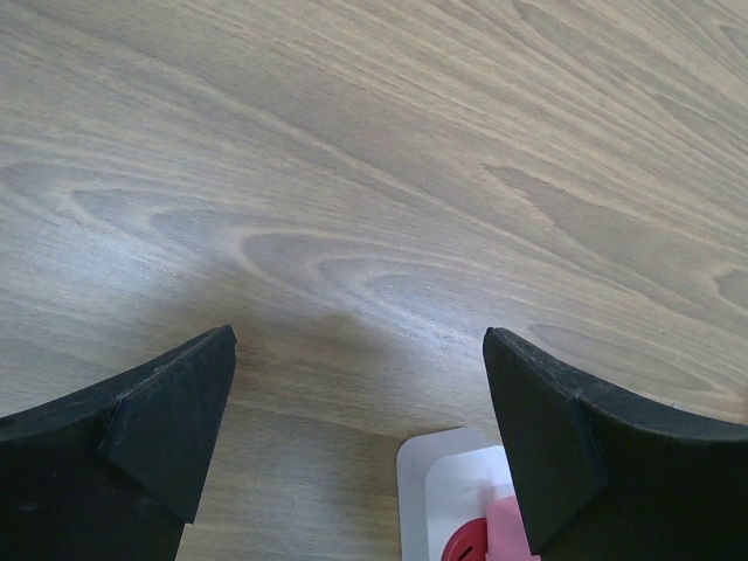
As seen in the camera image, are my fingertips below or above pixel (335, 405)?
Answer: above
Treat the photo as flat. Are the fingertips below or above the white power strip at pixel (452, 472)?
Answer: above
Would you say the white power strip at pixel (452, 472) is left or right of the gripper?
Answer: right
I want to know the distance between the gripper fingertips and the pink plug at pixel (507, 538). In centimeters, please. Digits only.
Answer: 10.1
